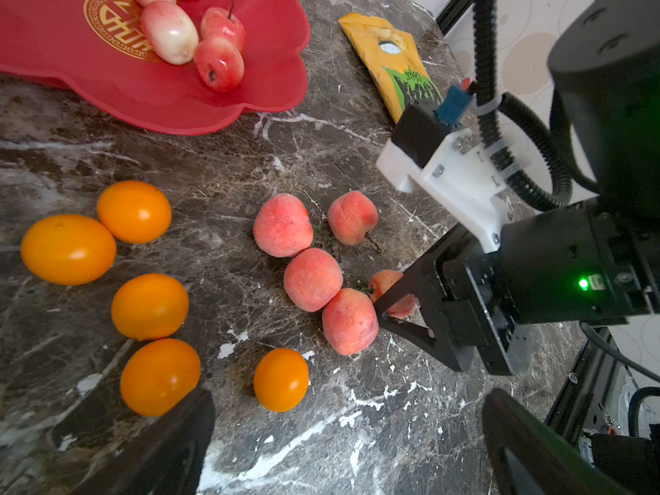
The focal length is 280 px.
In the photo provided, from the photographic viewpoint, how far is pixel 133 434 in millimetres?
145

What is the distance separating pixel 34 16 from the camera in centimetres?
18.8

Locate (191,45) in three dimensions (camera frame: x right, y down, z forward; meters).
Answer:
(-0.103, -0.142, 0.214)

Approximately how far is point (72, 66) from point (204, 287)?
0.158m

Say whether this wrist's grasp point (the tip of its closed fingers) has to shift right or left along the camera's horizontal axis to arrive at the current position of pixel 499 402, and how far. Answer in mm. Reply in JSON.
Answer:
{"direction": "right", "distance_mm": 48}

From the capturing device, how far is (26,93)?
17.3cm

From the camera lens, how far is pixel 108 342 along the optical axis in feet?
0.500

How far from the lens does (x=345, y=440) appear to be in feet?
0.642

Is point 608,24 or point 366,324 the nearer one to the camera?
point 608,24

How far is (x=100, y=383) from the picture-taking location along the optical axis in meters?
0.146

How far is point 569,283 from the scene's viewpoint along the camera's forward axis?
12.5 centimetres

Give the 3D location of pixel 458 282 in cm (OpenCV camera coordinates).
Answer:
(6.7, 1.7, 14.0)

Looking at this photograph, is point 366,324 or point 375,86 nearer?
point 366,324

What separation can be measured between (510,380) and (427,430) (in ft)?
0.504

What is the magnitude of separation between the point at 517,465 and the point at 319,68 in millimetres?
366

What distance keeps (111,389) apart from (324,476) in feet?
0.439

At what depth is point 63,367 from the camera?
142 mm

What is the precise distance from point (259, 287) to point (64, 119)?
151 mm

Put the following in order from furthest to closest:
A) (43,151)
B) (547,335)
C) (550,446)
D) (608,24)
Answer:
(547,335) → (43,151) → (608,24) → (550,446)

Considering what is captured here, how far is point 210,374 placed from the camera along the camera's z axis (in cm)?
17.0

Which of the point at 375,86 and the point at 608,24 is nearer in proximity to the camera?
the point at 608,24

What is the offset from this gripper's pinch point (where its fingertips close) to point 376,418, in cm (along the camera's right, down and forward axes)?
(3.1, 7.4, 11.8)

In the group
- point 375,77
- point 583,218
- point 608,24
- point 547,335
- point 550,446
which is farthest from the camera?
point 547,335

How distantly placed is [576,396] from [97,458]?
53.1 centimetres

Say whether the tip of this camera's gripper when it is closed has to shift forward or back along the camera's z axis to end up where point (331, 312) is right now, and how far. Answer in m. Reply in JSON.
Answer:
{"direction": "forward", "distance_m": 0.097}

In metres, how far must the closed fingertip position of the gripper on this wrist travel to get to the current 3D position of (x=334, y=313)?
0.096

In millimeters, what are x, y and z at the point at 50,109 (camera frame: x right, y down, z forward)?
(-167, -78, 177)
